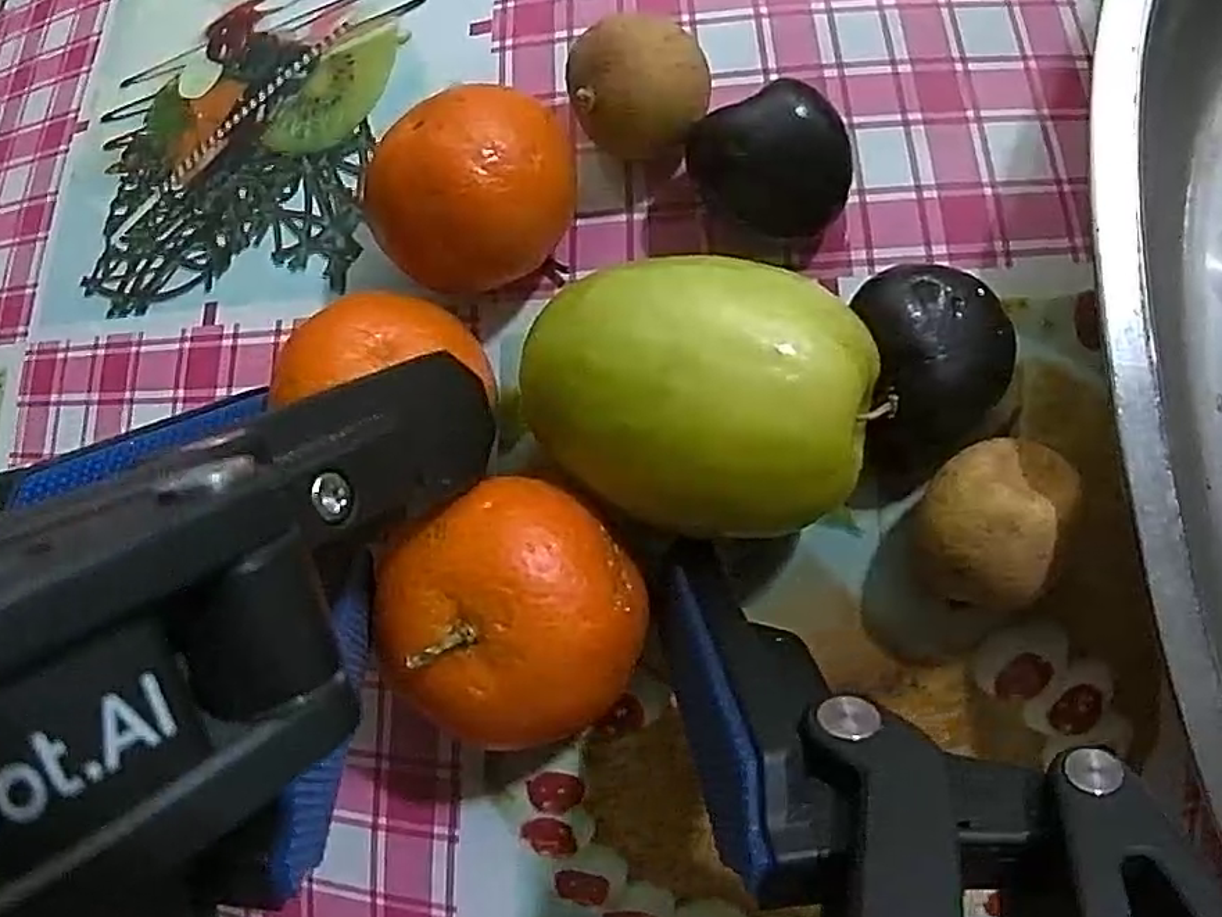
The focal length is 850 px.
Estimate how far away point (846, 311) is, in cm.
10.7
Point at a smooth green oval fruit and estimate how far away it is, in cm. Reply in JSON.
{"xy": [701, 391], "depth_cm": 10.4}
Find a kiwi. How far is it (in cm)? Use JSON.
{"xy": [638, 78], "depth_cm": 13.5}
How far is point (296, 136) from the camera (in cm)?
18.3
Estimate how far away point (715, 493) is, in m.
0.11
